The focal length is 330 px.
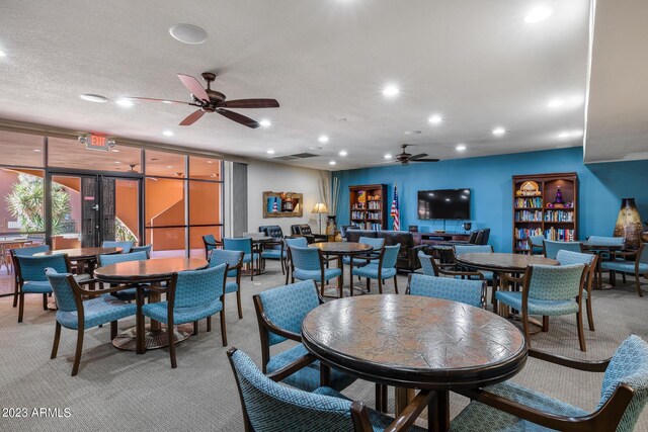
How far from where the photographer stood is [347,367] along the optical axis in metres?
1.27

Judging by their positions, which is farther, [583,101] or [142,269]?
[583,101]

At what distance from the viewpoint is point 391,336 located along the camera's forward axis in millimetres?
1478

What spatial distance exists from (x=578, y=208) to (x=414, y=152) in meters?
3.80

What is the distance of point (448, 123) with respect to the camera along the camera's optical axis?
5.39m

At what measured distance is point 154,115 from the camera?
4.85m

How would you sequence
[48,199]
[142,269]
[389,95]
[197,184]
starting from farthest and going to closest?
[197,184], [48,199], [389,95], [142,269]

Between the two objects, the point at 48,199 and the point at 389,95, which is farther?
the point at 48,199

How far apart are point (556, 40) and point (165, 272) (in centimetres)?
399

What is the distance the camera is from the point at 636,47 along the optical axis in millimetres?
2232

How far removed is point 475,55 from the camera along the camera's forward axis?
9.96 feet

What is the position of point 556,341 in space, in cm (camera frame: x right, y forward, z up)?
(235, 330, -127)

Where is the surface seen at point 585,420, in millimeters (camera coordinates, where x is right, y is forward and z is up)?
(833, 1040, -651)

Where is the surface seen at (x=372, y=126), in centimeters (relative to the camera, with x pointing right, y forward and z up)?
(83, 563, 154)

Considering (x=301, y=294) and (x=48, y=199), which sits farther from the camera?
(x=48, y=199)

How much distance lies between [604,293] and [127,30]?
23.3 feet

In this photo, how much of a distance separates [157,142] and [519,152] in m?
8.25

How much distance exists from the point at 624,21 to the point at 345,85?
2.43 m

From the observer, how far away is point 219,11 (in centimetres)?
238

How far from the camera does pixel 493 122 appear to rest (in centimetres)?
530

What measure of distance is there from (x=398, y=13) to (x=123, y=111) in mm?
4098

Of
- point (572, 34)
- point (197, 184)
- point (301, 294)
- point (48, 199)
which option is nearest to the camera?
point (301, 294)

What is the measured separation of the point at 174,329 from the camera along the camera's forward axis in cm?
363
